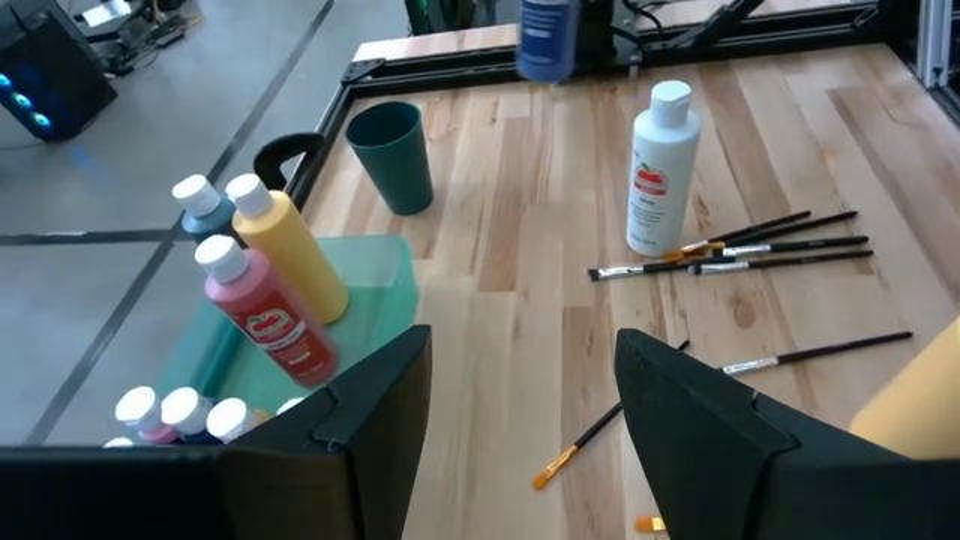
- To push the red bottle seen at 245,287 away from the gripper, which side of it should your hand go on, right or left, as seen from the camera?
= right
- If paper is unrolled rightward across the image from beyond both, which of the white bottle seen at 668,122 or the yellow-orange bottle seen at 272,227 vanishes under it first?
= the yellow-orange bottle
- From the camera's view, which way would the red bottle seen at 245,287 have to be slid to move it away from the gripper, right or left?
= left
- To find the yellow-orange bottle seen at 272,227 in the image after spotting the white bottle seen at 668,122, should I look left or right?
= left
